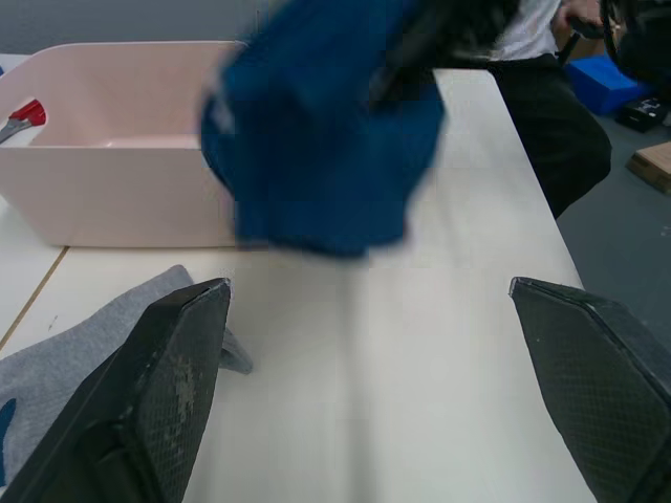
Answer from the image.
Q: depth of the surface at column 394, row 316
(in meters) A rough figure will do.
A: 0.27m.
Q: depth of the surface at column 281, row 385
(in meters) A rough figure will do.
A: 0.24m.
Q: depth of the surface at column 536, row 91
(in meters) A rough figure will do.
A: 0.89m.
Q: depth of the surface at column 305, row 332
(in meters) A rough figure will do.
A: 0.27m.
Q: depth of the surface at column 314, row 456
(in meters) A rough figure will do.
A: 0.22m.
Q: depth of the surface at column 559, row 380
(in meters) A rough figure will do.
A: 0.08m.
